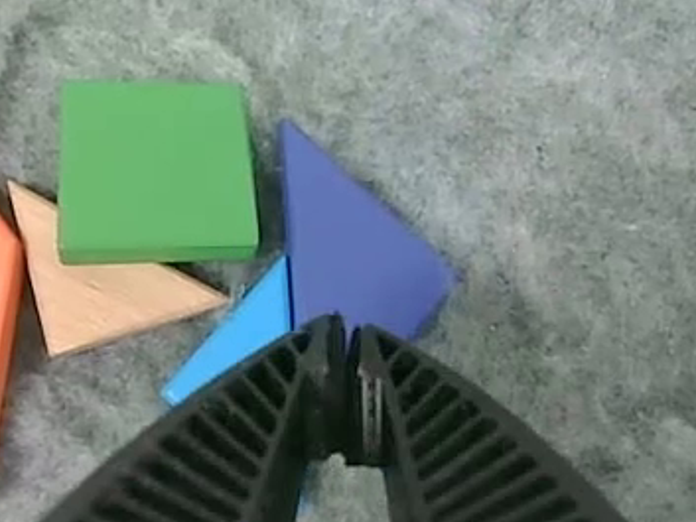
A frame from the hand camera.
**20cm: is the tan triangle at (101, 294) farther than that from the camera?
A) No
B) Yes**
A

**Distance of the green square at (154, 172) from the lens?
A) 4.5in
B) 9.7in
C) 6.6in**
C

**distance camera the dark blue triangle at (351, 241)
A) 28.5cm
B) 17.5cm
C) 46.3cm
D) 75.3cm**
B

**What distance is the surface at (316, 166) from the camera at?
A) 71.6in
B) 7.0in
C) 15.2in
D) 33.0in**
B

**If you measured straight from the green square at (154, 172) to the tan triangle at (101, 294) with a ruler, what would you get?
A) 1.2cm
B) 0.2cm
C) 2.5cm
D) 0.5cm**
C

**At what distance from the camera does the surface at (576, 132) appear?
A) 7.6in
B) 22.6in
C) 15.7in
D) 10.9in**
A

